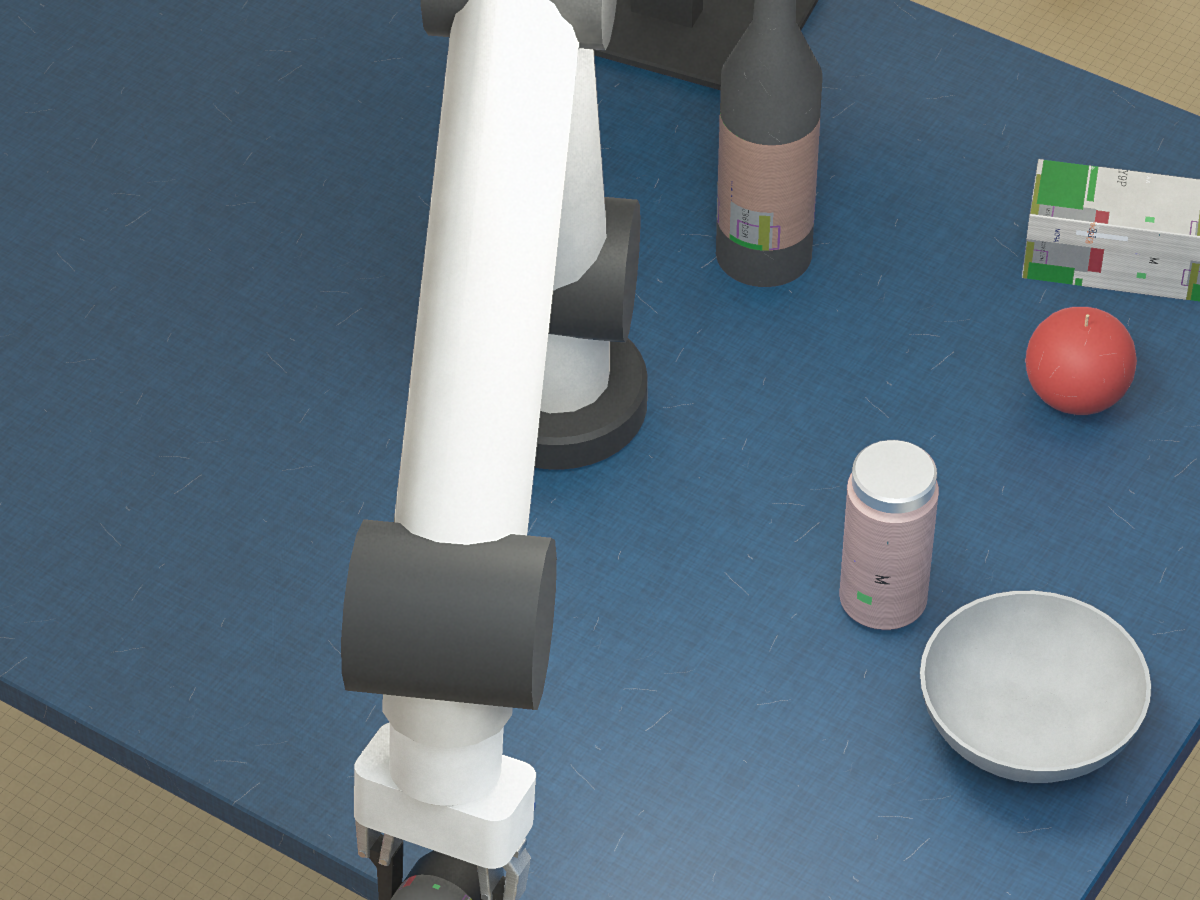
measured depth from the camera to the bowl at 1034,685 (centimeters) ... 242
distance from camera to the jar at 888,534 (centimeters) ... 237
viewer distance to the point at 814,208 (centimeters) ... 267
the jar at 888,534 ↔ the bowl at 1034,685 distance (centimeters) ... 16
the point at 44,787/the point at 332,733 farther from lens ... point at 44,787
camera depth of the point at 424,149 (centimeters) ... 280
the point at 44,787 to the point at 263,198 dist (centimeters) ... 95
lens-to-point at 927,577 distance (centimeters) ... 243
